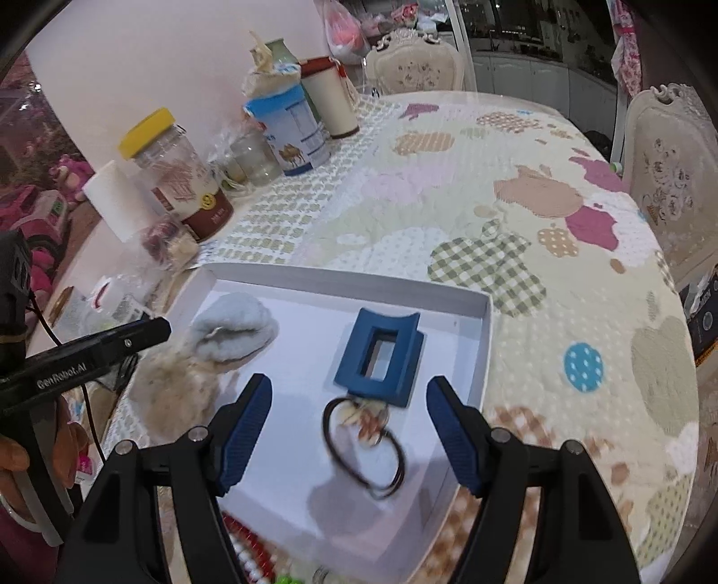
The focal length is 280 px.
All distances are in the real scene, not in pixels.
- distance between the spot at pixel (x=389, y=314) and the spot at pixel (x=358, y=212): 16.4 cm
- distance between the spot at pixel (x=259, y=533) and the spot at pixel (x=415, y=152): 52.5 cm
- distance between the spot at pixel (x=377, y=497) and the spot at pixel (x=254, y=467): 10.3 cm
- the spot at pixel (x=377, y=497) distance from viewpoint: 15.3 cm
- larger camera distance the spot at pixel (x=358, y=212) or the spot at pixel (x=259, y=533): The spot at pixel (x=358, y=212)
